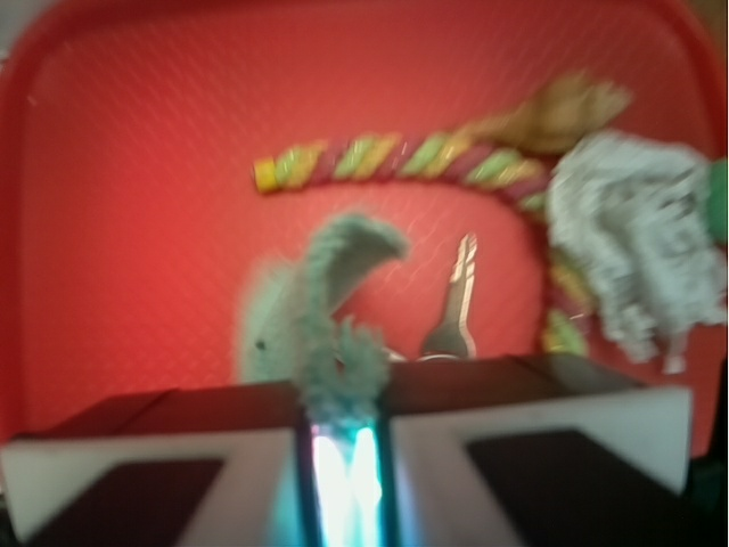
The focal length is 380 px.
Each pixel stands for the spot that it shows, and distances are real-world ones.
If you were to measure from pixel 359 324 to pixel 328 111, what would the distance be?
0.346ft

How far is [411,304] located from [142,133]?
0.522 feet

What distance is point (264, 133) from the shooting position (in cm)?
18.3

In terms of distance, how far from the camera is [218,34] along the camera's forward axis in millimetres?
185

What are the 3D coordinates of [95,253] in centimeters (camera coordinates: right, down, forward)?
(-12.6, -1.3, 18.2)

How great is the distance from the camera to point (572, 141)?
6.44 inches

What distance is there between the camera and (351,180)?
0.180 meters

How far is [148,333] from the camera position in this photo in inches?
7.07

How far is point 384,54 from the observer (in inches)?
7.26

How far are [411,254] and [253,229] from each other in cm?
7.7

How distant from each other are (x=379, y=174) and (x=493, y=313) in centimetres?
8.5

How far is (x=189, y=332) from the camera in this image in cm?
17.9

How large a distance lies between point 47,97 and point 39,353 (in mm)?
136

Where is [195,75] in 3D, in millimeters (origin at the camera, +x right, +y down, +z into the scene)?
(-77, -103, 185)

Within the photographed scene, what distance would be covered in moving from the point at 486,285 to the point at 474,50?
0.389ft

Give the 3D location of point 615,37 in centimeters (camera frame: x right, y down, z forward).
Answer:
(14.4, -12.9, 18.2)

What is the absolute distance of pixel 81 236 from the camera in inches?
7.18

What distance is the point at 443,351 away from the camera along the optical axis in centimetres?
17.6
